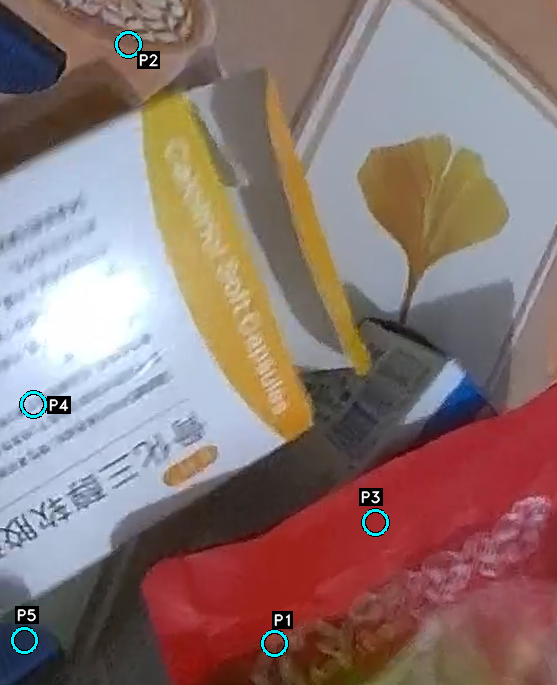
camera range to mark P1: 14 cm
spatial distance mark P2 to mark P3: 11 cm
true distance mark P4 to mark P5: 4 cm
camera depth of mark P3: 13 cm
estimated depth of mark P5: 10 cm
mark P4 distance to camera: 10 cm
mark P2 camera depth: 12 cm
